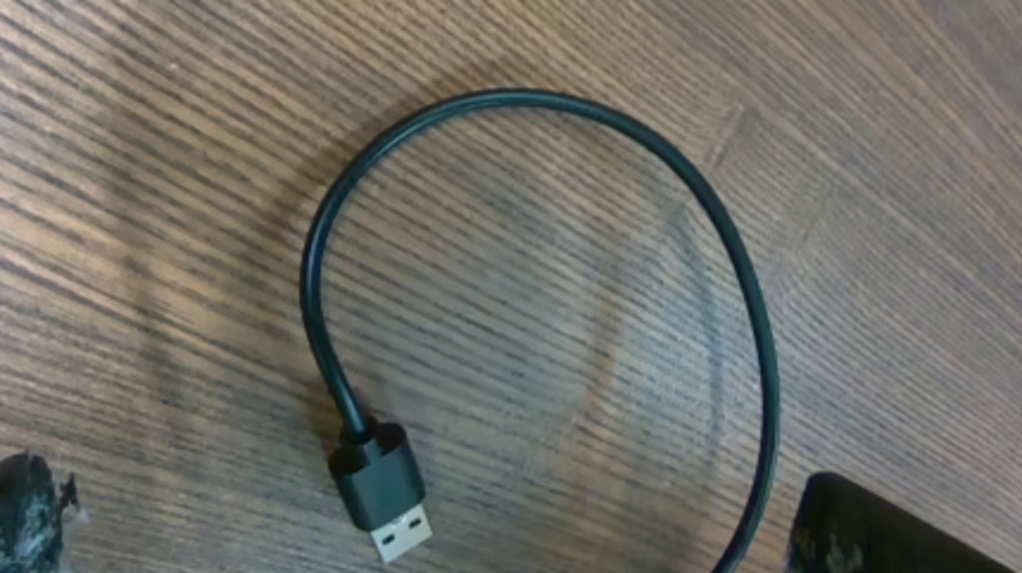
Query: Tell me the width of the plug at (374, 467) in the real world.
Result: I'd say 0.6 inches.
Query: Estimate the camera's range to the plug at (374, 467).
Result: About 5.6 inches from the camera.
